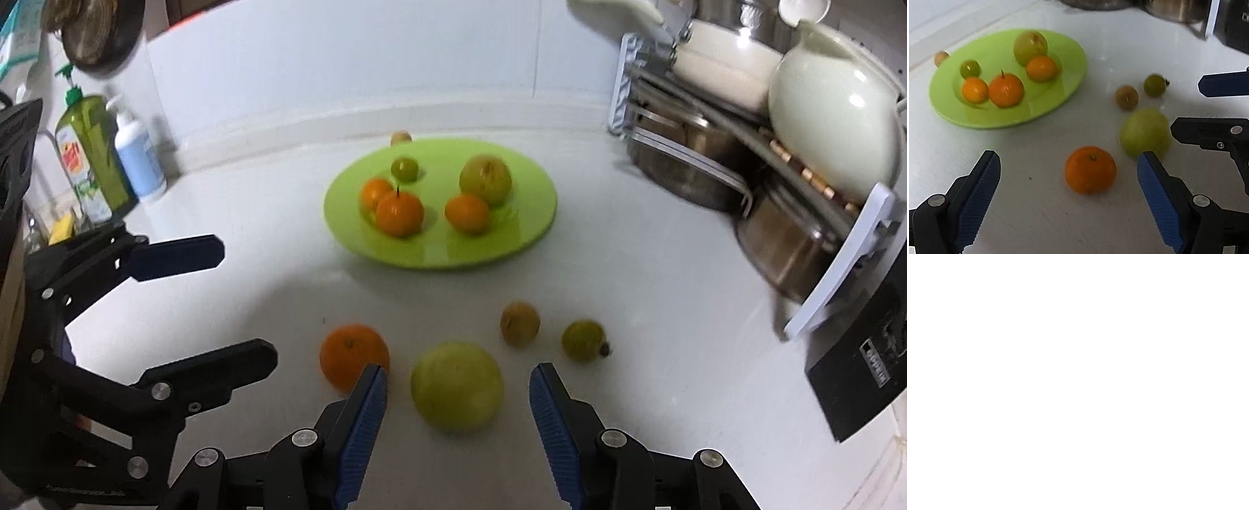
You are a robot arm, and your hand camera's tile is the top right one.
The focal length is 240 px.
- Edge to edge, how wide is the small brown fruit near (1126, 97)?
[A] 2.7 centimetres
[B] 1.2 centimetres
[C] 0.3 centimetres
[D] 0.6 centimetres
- A
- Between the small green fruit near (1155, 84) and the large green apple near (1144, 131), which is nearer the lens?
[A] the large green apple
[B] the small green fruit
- A
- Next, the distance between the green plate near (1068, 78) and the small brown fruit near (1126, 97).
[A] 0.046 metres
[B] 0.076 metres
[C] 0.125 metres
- B
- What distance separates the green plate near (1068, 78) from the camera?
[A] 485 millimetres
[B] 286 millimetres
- B
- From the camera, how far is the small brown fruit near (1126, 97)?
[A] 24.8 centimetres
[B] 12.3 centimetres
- A
